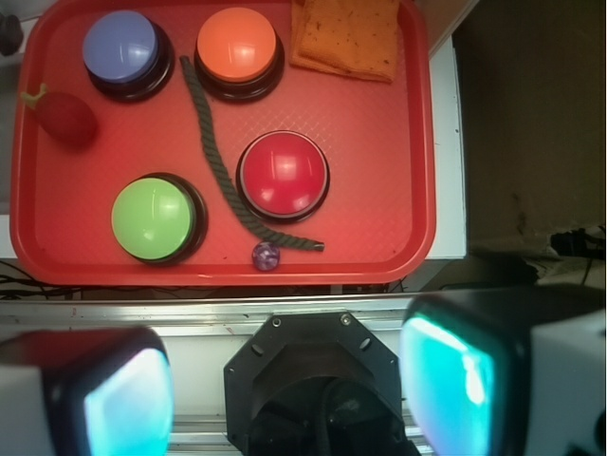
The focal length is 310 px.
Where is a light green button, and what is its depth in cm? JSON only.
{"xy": [153, 211], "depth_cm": 26.3}
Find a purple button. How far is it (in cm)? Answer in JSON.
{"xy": [120, 43], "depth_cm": 26.6}
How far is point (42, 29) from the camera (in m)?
0.29
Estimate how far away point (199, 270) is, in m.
0.29
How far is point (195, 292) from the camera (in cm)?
29.5
